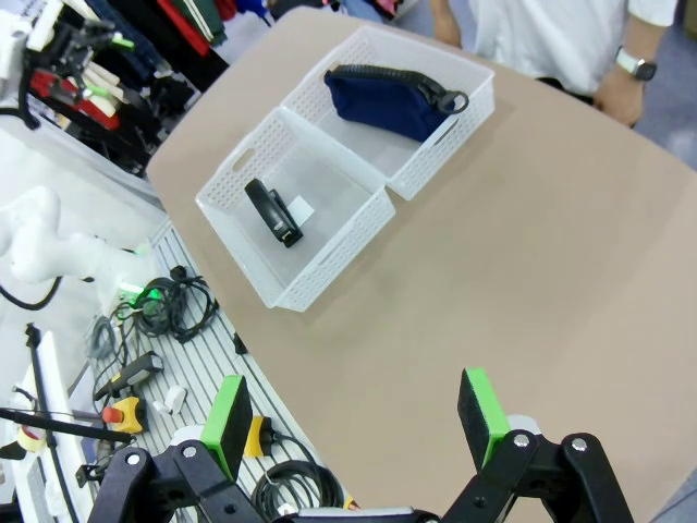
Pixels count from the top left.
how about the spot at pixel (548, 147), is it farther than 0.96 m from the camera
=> No.
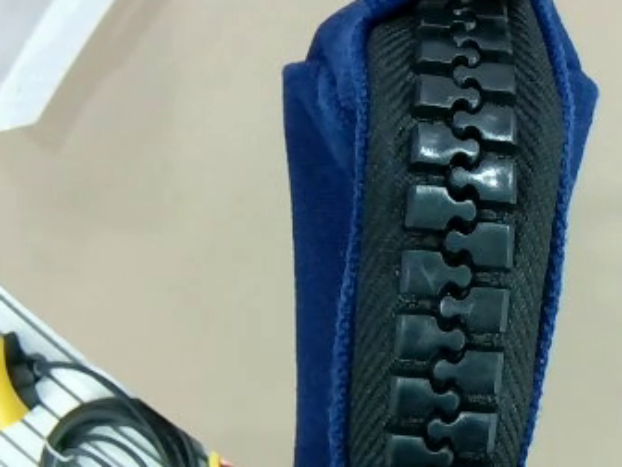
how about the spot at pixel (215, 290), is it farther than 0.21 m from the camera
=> Yes.
